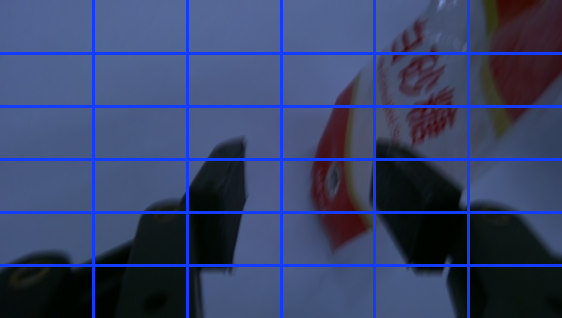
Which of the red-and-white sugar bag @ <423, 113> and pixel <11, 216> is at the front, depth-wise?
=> The red-and-white sugar bag @ <423, 113> is closer.
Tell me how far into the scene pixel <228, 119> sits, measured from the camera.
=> Its depth is about 224 mm.
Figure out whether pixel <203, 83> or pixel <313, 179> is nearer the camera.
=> That would be pixel <313, 179>.
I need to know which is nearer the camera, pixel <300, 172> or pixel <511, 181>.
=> Pixel <300, 172> is closer to the camera.
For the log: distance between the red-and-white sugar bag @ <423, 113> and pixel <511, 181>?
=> Around 224 mm, point to point.
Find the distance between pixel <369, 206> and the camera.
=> Approximately 132 mm.
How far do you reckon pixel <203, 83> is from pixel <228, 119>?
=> That's roughly 41 mm.
